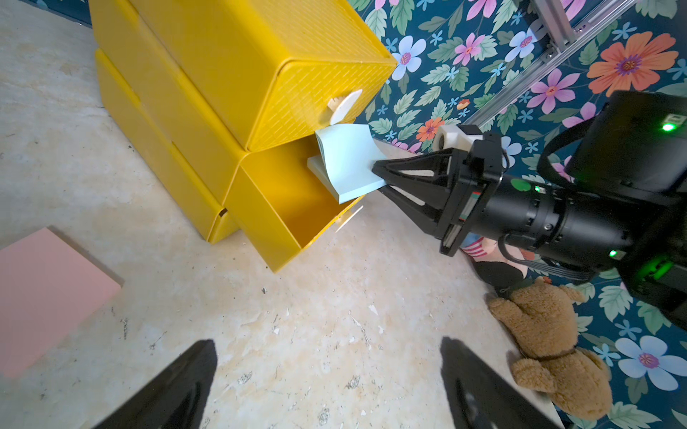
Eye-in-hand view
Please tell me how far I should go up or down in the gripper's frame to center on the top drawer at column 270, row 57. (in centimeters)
Up: 10.1 cm.
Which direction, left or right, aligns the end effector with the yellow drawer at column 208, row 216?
Left.
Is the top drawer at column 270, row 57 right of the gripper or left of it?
Left.
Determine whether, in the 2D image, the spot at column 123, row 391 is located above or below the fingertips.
Below.
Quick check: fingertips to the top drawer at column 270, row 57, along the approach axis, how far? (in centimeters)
About 9.2 cm.
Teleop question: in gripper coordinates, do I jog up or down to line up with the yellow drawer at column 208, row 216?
Down.
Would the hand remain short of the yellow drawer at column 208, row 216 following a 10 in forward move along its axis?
No.
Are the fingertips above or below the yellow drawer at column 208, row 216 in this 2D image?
Below.
